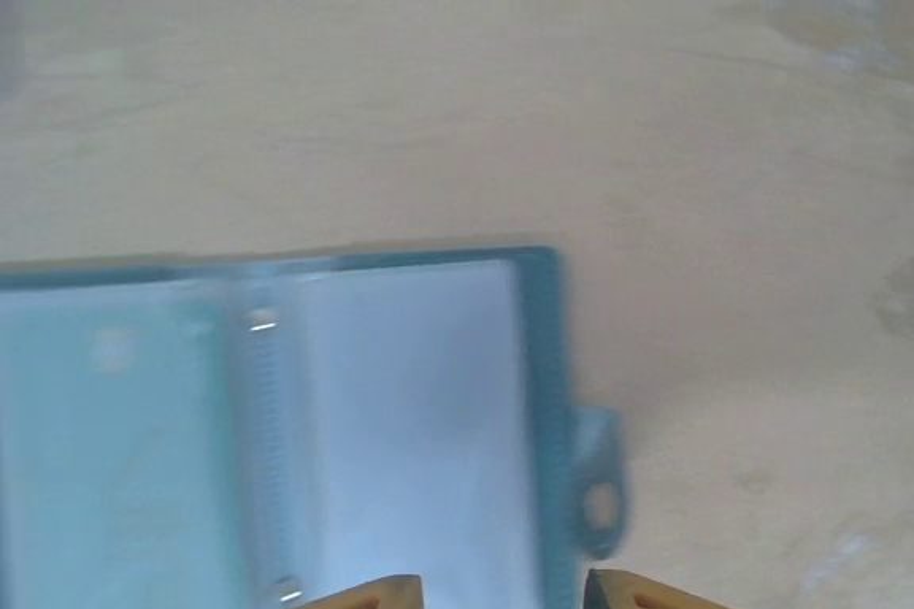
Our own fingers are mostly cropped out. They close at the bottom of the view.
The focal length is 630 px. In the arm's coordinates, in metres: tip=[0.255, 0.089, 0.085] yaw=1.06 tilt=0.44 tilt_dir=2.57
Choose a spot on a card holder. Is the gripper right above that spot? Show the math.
Card holder: at (241, 440)
Spot straight below the gripper: (503, 494)
Offset right in the image ≈ -0.071 m
Offset up in the image ≈ 0.015 m
Image right, in the arm's axes = (cos(yaw), sin(yaw)) = (cos(1.06), sin(1.06)) = (0.489, 0.872)
Image up, in the arm's axes = (-sin(yaw), cos(yaw)) = (-0.872, 0.489)
Move = offset right × image right + offset up × image up = -0.071 × (0.489, 0.872) + 0.015 × (-0.872, 0.489) = (-0.048, -0.055) m
Goal = tip + move = (0.255, 0.089) + (-0.048, -0.055) = (0.207, 0.034) m
Distance to move = √((-0.048)² + (-0.055)²) = 0.073 m
Lined up (within 0.02 m)? 0.073 ≥ 0.02, so no
